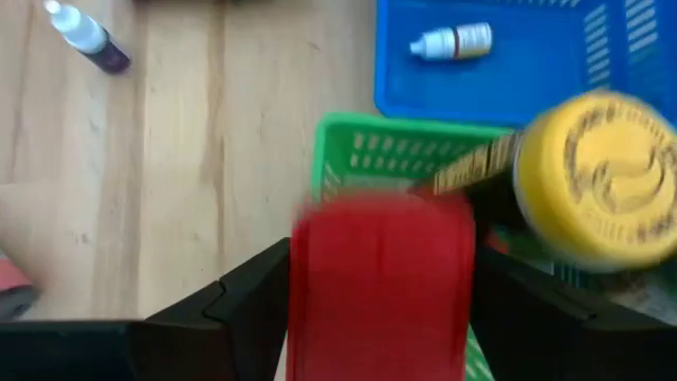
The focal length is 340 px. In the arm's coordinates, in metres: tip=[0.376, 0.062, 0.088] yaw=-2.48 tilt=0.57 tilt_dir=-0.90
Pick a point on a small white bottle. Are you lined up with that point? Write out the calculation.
Small white bottle: pixel (459, 42)
Where the gripper would land: (373, 250)
Gap right in the image: about 0.060 m
Gap up in the image: about 0.126 m
Image right, in the arm's axes = (cos(yaw), sin(yaw)) = (cos(-2.48), sin(-2.48)) = (-0.789, -0.614)
Image up, in the arm's axes = (-sin(yaw), cos(yaw)) = (0.614, -0.789)
Move = gap right * image right + gap up * image up = 0.060 * (-0.789, -0.614) + 0.126 * (0.614, -0.789) = (0.030, -0.136) m
Goal = tip + move = (0.376, 0.062) + (0.030, -0.136) = (0.406, -0.074) m
Length of the move = sqrt(0.030^2 + (-0.136)^2) = 0.139 m
Lined up (within 0.02 m)? 0.139 >= 0.02, so no
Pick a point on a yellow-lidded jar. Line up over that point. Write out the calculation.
Yellow-lidded jar: pixel (596, 169)
Where the gripper would land: (373, 250)
Gap right in the image: about 0.059 m
Gap up in the image: about 0.021 m
Image right, in the arm's axes = (cos(yaw), sin(yaw)) = (cos(-2.48), sin(-2.48)) = (-0.789, -0.614)
Image up, in the arm's axes = (-sin(yaw), cos(yaw)) = (0.614, -0.789)
Move = gap right * image right + gap up * image up = 0.059 * (-0.789, -0.614) + 0.021 * (0.614, -0.789) = (-0.034, -0.053) m
Goal = tip + move = (0.376, 0.062) + (-0.034, -0.053) = (0.342, 0.009) m
Length of the move = sqrt((-0.034)^2 + (-0.053)^2) = 0.063 m
Already lined up (within 0.02 m)? 0.063 >= 0.02, so no
